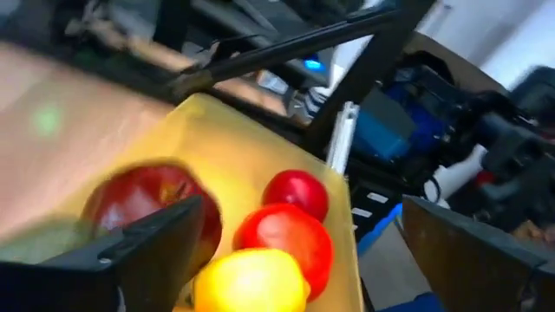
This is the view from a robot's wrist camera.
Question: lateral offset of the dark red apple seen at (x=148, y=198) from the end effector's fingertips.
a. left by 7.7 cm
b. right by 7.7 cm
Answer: a

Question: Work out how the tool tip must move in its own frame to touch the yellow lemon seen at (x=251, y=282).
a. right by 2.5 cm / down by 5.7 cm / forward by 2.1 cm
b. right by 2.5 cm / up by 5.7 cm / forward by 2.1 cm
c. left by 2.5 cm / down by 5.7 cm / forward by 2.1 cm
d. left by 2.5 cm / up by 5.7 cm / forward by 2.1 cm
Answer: c

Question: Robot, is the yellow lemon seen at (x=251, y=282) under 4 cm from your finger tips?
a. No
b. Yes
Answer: a

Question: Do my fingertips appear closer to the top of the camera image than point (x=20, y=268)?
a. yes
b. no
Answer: a

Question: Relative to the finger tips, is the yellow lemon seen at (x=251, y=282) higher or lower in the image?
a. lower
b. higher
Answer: a

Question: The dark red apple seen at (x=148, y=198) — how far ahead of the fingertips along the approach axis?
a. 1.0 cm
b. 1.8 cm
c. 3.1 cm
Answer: c

